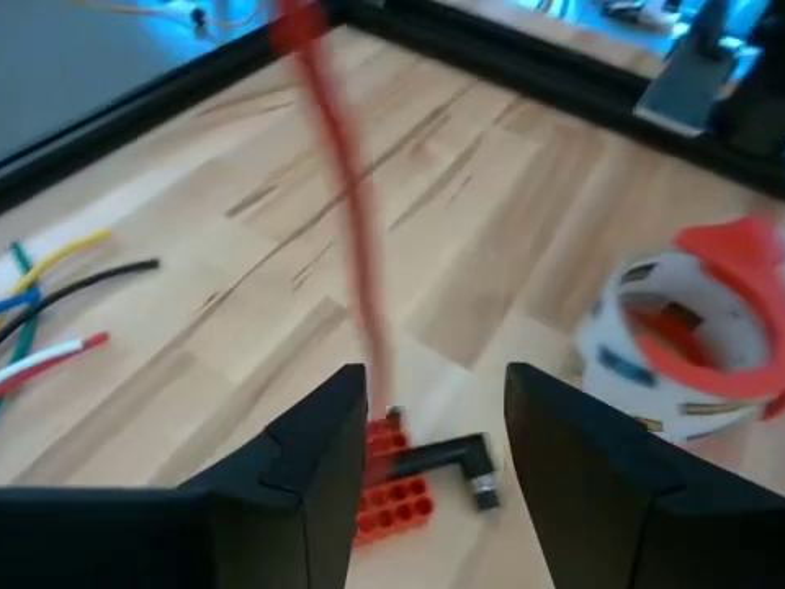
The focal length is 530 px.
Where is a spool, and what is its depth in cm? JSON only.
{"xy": [690, 332], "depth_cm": 28.6}
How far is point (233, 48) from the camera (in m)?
0.42
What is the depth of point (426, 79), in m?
0.45
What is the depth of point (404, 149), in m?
0.38
